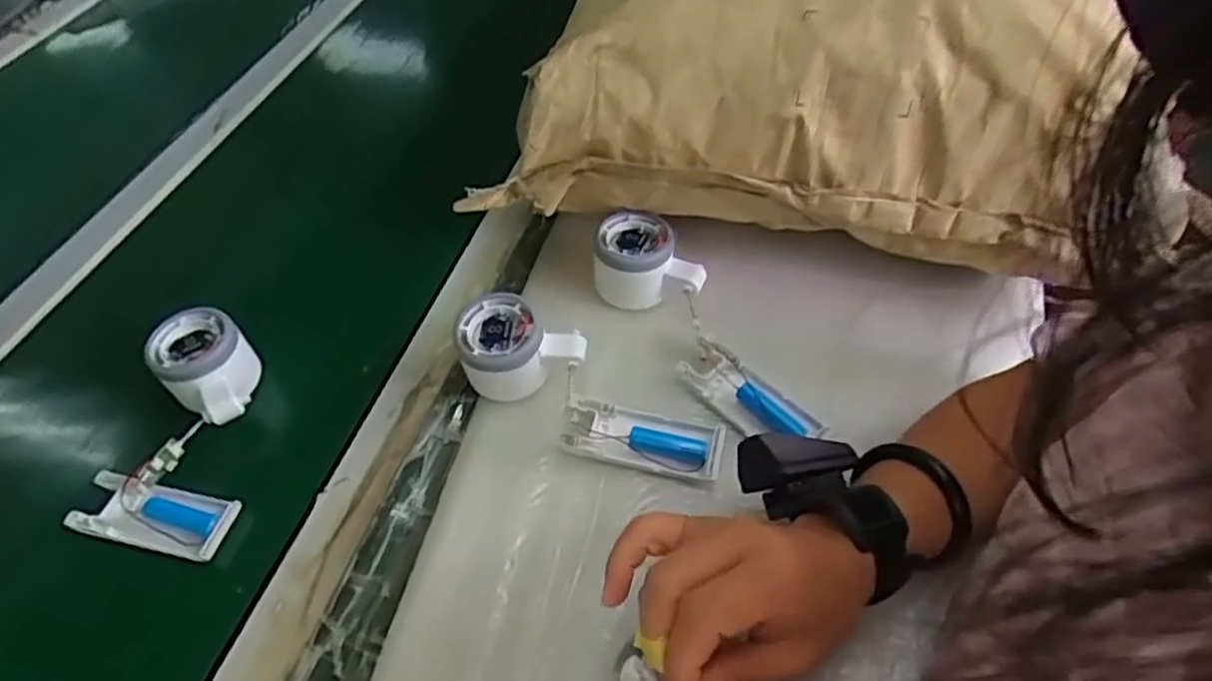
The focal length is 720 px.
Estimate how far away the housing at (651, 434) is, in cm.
47.4
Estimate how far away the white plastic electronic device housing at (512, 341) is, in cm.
49.9
